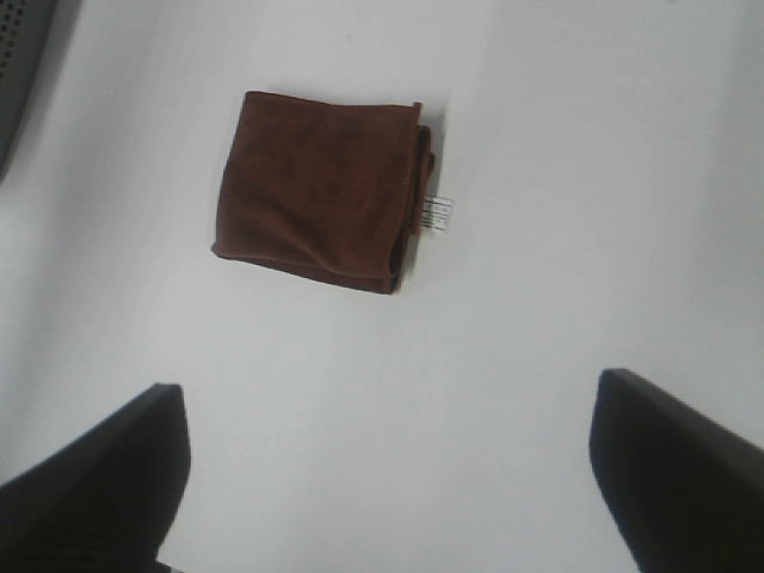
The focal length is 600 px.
The tag @ [438, 214], left of the hand or right of it? Tell me briefly. -> Should be right.
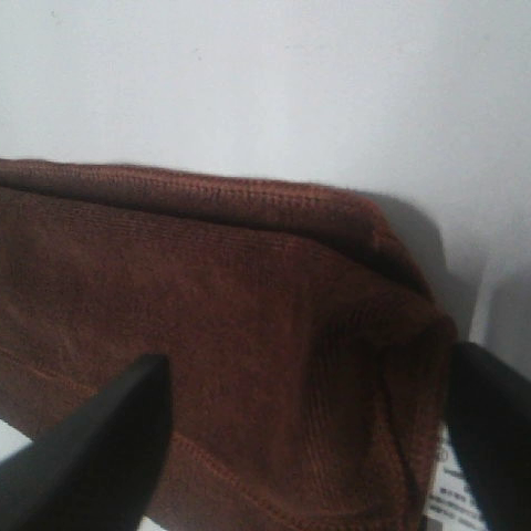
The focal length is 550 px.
The white tag @ [451, 487], left of the hand or right of it? Tell me briefly. -> Should be right.
